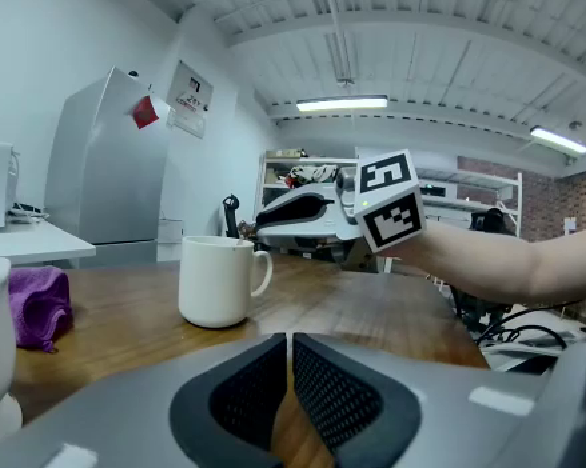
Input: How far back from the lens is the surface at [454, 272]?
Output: 199 mm or so.
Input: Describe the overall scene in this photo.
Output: A camera with black gripper fingers at the bottom edge looks across a brown wooden table in a room that resembles a workshop or lab. Tabletop items are in view, and a person's arm reaches in from the right with a device bearing black-and-white square markers. Behind them are a fridge, shelves and a white ceiling with lights.
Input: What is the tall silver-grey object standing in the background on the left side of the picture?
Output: A refrigerator
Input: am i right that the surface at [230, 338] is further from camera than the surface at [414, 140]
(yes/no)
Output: No.
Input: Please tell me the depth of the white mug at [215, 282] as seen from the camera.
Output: Roughly 194 mm.
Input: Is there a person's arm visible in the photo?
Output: Yes, on the right side.
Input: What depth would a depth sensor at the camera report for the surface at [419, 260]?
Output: Its depth is about 210 mm.
